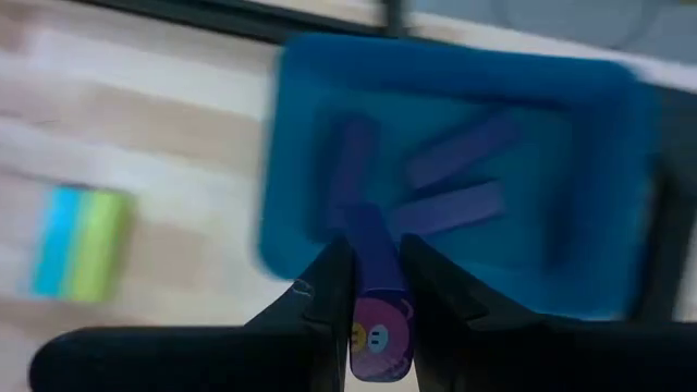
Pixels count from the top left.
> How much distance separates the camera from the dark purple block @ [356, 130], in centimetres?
23.1 cm
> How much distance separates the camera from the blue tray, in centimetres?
22.3 cm
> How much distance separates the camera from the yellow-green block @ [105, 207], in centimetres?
23.7 cm
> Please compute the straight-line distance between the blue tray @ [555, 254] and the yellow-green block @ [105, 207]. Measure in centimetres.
29.8 cm
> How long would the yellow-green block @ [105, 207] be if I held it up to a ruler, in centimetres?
7.4 cm
